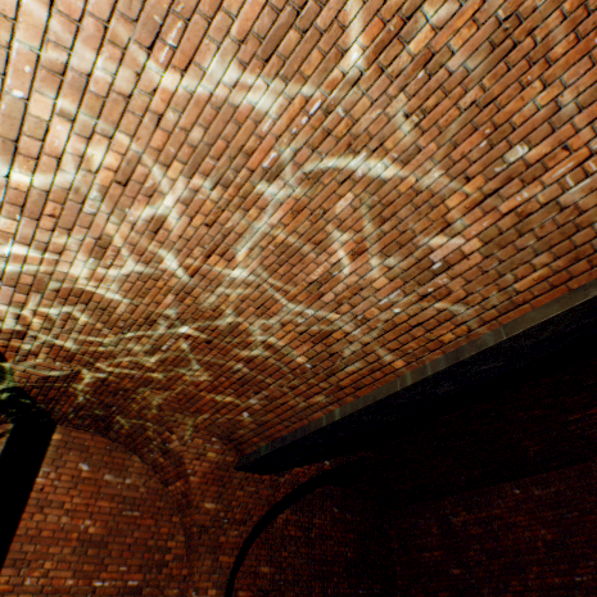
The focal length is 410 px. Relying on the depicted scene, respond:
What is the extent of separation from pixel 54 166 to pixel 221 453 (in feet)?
15.7

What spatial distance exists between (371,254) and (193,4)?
1.95 m

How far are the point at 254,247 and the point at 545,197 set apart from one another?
85.7 inches

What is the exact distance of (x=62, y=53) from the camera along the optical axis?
2288mm

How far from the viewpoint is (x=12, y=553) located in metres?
5.34

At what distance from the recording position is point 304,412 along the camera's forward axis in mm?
5214

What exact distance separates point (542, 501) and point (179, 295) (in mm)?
7258

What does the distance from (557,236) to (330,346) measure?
7.45 ft

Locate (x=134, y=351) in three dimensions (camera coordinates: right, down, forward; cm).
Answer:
(-181, 61, 473)

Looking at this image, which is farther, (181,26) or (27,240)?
(27,240)

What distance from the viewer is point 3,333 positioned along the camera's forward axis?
14.2 feet

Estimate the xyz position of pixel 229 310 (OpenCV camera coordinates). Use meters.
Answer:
(-0.66, 0.13, 4.08)

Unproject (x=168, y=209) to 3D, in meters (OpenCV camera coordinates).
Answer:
(-0.93, -0.63, 3.17)

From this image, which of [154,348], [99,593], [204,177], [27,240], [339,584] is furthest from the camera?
[339,584]

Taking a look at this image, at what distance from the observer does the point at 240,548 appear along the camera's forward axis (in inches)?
274

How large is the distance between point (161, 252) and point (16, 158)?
42.7 inches

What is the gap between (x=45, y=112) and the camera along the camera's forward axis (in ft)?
8.30

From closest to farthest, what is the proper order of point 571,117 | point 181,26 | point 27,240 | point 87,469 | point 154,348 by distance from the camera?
point 181,26, point 571,117, point 27,240, point 154,348, point 87,469

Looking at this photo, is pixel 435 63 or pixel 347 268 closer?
pixel 435 63

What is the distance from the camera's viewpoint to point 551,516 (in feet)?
21.7

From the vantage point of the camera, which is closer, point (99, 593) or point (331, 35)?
point (331, 35)

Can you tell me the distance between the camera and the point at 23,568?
532cm

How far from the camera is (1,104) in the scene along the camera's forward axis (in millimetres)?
2470
